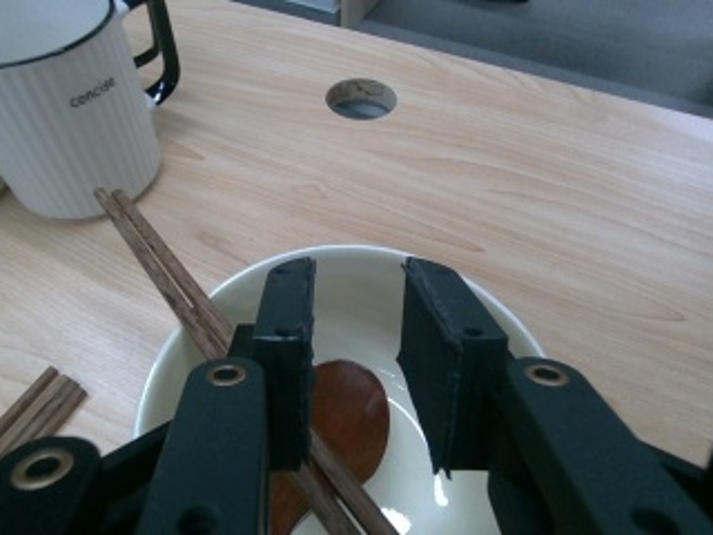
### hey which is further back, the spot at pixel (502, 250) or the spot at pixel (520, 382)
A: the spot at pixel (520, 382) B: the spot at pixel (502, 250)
B

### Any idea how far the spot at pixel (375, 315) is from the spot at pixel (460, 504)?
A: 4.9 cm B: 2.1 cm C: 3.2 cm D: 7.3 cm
D

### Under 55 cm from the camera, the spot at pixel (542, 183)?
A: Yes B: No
A

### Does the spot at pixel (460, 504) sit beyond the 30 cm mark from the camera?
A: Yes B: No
B

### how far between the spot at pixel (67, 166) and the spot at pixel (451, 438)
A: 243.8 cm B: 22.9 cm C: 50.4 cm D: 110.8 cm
B

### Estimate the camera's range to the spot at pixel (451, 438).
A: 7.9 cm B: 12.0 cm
A

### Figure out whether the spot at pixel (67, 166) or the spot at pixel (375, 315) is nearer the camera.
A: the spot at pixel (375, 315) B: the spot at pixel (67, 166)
A

